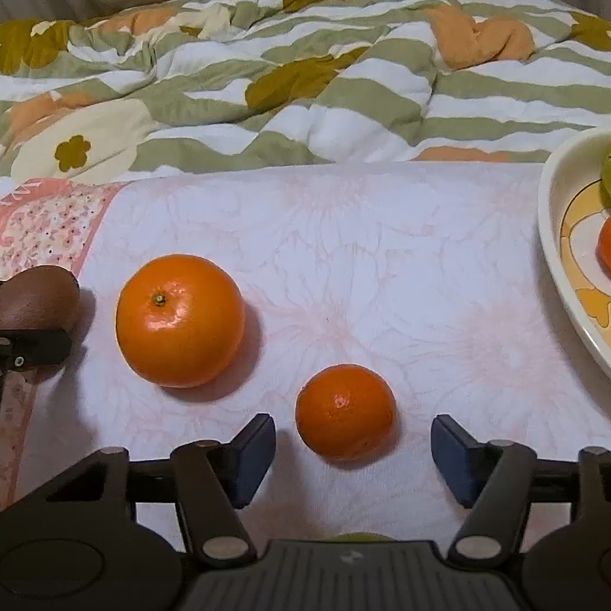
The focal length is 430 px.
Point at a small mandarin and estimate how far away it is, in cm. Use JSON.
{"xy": [346, 412], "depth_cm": 14.5}
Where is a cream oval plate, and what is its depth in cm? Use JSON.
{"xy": [558, 267], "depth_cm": 16.3}
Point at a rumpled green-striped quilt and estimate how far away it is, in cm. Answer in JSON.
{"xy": [287, 82], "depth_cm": 57.5}
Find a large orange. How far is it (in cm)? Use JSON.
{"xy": [180, 320], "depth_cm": 15.8}
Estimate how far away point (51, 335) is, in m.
0.177
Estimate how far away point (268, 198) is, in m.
0.237
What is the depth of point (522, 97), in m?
0.573
